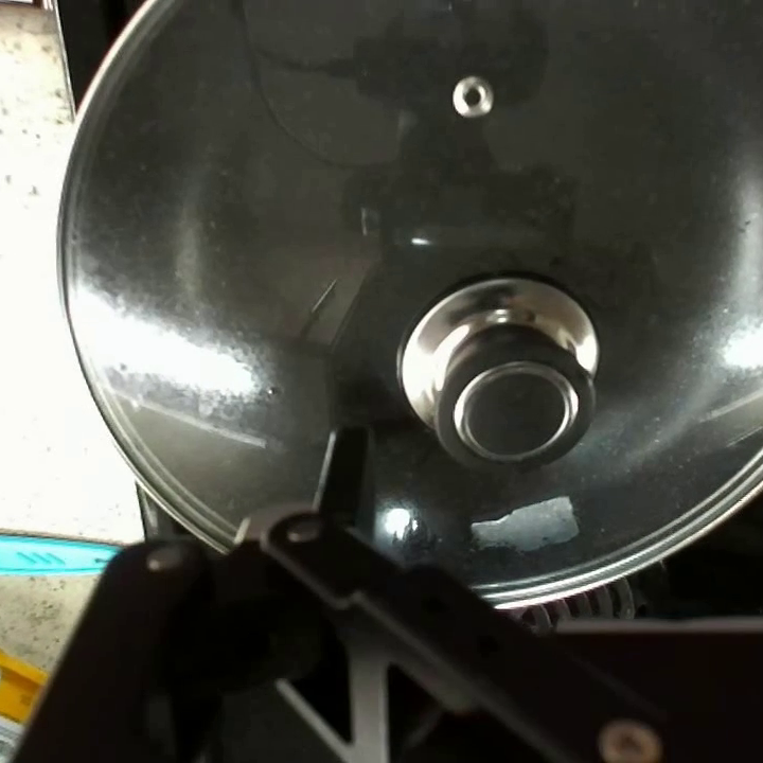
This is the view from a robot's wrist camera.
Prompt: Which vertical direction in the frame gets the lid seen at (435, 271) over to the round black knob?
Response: down

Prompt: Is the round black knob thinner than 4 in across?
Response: yes

